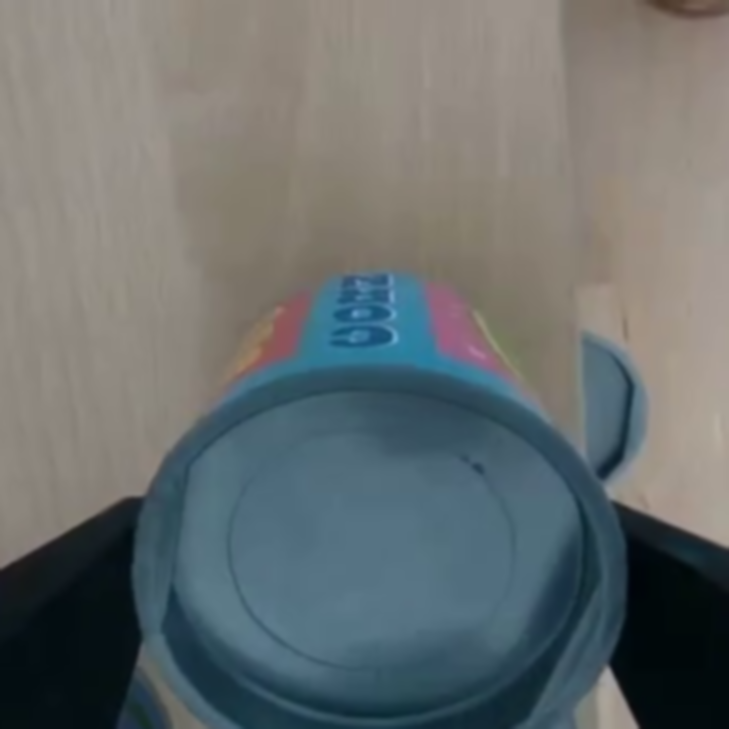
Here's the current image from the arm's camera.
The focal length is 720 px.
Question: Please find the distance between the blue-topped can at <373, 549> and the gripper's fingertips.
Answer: Approximately 1.6 centimeters

